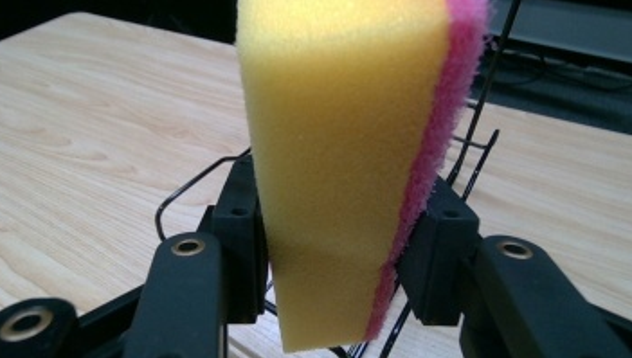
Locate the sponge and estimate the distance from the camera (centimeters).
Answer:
[339,137], 5.0 centimeters

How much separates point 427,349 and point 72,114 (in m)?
0.392

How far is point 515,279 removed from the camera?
62mm

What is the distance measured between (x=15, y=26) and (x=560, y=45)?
171.3 centimetres

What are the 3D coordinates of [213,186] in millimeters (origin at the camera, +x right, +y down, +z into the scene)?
(-83, 6, 312)

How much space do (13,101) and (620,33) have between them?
160.7cm

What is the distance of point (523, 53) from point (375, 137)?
199.7 centimetres

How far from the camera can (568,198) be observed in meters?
0.303

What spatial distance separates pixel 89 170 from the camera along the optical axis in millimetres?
327

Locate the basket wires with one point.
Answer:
[476, 146]

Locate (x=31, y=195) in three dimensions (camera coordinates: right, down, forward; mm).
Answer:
(-232, 13, 306)

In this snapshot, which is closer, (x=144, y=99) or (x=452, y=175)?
(x=452, y=175)

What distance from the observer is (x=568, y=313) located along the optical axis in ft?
0.179

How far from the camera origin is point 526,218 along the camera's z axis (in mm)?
288

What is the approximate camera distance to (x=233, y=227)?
2.83 inches

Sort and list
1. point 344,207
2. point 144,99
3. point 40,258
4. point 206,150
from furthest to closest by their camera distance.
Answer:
point 144,99
point 206,150
point 40,258
point 344,207

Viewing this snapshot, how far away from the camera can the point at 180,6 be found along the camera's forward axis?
1511mm

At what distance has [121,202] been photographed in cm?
29.9

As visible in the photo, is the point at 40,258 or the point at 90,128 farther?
the point at 90,128
